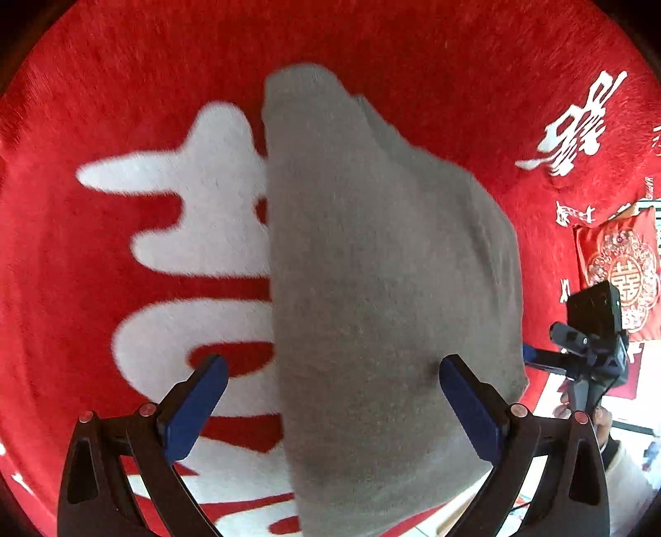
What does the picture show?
A gripper's two jaws are over a folded grey cloth lying on a fuzzy red surface with white lettering, with another gripper and a red patterned cushion off to the right.
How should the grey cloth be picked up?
Pinch a folded edge gently and lift slowly so it doesn't unfold or drag the red fabric beneath it.
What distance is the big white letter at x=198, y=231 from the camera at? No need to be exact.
11 centimetres
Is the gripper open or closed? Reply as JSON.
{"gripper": "open"}
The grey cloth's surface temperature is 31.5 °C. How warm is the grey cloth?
The grey cloth's surface is at 31.5 °C.
